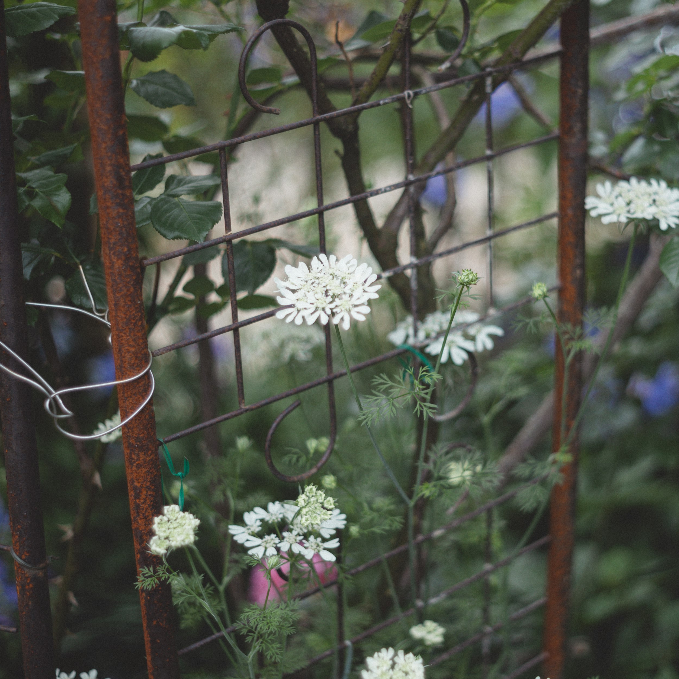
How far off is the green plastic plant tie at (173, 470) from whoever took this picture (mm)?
Around 578 mm.
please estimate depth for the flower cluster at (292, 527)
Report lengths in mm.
Around 573 mm.
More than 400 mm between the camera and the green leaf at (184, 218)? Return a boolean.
True
